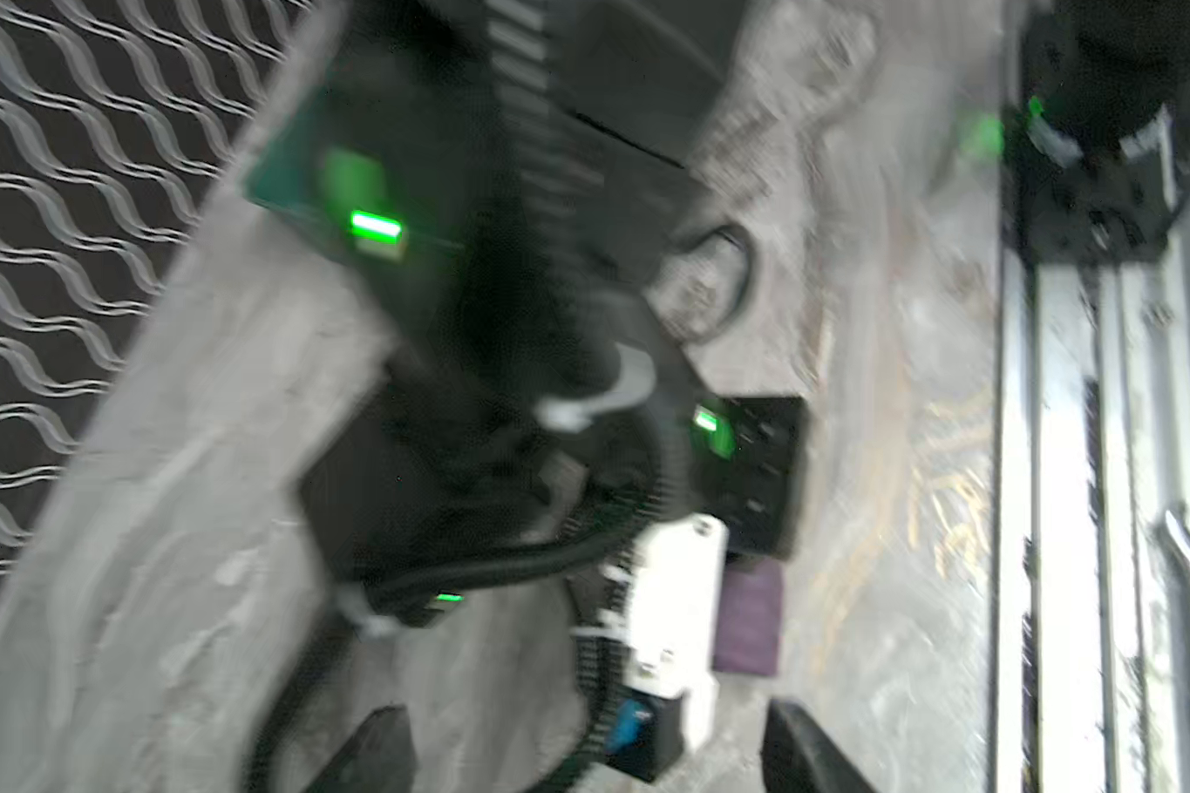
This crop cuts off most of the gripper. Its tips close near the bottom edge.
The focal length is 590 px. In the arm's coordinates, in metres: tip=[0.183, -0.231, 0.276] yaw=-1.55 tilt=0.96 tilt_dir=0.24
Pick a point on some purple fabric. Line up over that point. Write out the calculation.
Purple fabric: pixel (752, 587)
Where the gripper would land: (729, 730)
Offset right in the picture ≈ 0.022 m
Offset up in the picture ≈ 0.063 m
Picture right, in the arm's axes = (cos(yaw), sin(yaw)) = (cos(-1.55), sin(-1.55)) = (0.021, -1.000)
Picture up, in the arm's axes = (-sin(yaw), cos(yaw)) = (1.000, 0.021)
Move = offset right × picture right + offset up × picture up = 0.022 × (0.021, -1.000) + 0.063 × (1.000, 0.021) = (0.063, -0.021) m
Goal = tip + move = (0.183, -0.231) + (0.063, -0.021) = (0.246, -0.252) m
Distance to move = √(0.063² + (-0.021)²) = 0.066 m
Already lined up (within 0.02 m)? 0.066 ≥ 0.02, so no
